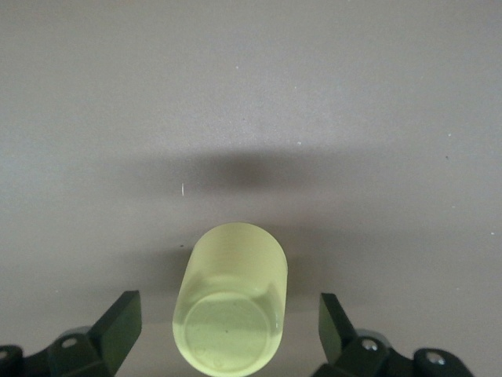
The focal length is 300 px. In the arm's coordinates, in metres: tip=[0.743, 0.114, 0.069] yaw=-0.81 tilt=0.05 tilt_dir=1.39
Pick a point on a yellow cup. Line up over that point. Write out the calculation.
Yellow cup: at (230, 306)
Spot straight below the gripper: (232, 300)
Gap right in the picture ≈ 0.000 m
Gap up in the picture ≈ 0.004 m
Picture right, in the arm's axes = (cos(yaw), sin(yaw)) = (cos(-0.81), sin(-0.81)) = (0.689, -0.724)
Picture up, in the arm's axes = (-sin(yaw), cos(yaw)) = (0.724, 0.689)
Move = gap right * picture right + gap up * picture up = 0.000 * (0.689, -0.724) + 0.004 * (0.724, 0.689) = (0.003, 0.003) m
Goal = tip + move = (0.743, 0.114) + (0.003, 0.003) = (0.746, 0.117) m
Length of the move = sqrt(0.003^2 + 0.003^2) = 0.004 m
Lined up to begin with (within 0.02 m)? 0.004 < 0.02, so yes
